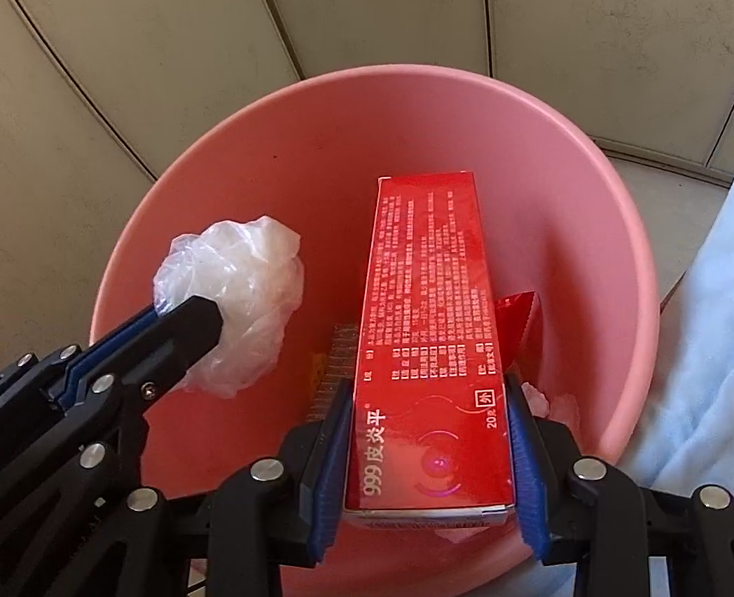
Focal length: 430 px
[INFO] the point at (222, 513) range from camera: 6.9 centimeters.
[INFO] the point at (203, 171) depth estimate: 20.2 centimeters.
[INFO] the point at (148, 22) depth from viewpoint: 43.6 centimeters.
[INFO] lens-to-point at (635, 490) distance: 6.4 centimeters.
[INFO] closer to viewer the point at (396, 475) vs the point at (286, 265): The point at (396, 475).
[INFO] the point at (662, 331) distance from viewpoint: 12.1 centimeters.
